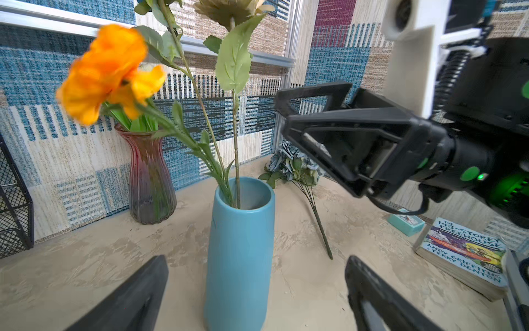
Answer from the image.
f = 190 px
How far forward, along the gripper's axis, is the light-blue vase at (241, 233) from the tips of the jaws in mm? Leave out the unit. 79
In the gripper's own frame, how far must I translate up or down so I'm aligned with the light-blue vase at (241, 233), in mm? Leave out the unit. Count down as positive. 63
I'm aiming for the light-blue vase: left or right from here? left
